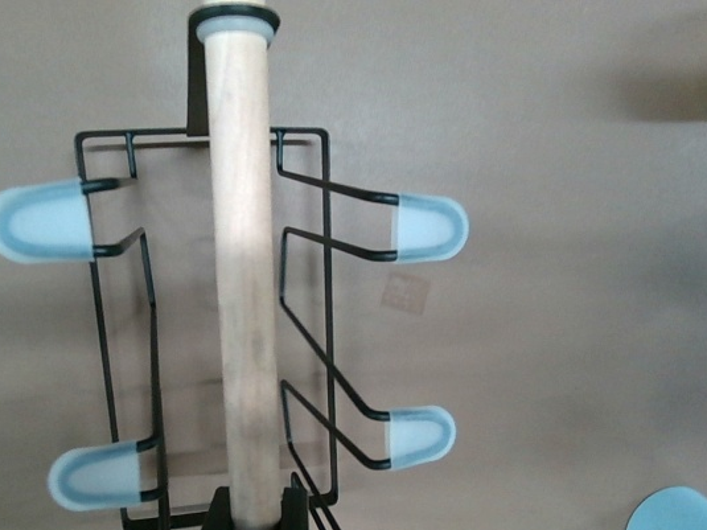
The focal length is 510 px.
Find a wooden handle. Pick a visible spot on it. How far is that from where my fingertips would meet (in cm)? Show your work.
Where the fingertips would meet: at (261, 516), depth ≈ 16.4 cm
Wooden handle: at (234, 53), depth ≈ 11.3 cm
Ahead = object depth − fingertip depth = 11.3 − 16.4 = -5.1 cm
Right of the fingertips ≈ -0.3 cm
Down from the fingertips ≈ -12.2 cm
Total distance = √(ahead² + right² + down²) = √((-5.1)² + (-0.3)² + (-12.2)²) = 13.2 cm
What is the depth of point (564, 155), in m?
0.334
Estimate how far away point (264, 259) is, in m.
0.125
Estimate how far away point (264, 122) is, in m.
0.120
